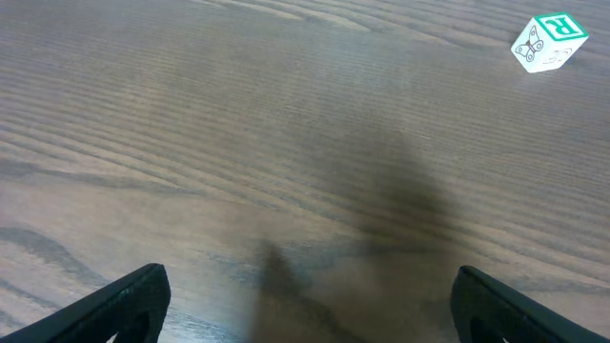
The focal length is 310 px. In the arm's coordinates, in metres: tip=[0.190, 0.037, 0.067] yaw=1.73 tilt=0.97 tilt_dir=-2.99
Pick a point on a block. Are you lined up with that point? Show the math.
Block: pixel (554, 36)
Spot straight below the gripper: (303, 307)
Error right in the picture ≈ 0.179 m
Error up in the picture ≈ 0.178 m
Picture right, in the arm's axes = (cos(yaw), sin(yaw)) = (cos(1.73), sin(1.73)) = (-0.159, 0.987)
Picture up, in the arm's axes = (-sin(yaw), cos(yaw)) = (-0.987, -0.159)
Move = error right × picture right + error up × picture up = 0.179 × (-0.159, 0.987) + 0.178 × (-0.987, -0.159) = (-0.204, 0.148) m
Goal = tip + move = (0.190, 0.037) + (-0.204, 0.148) = (-0.014, 0.185) m
Distance to move = √((-0.204)² + 0.148²) = 0.252 m
Lined up (within 0.02 m)? 0.252 ≥ 0.02, so no
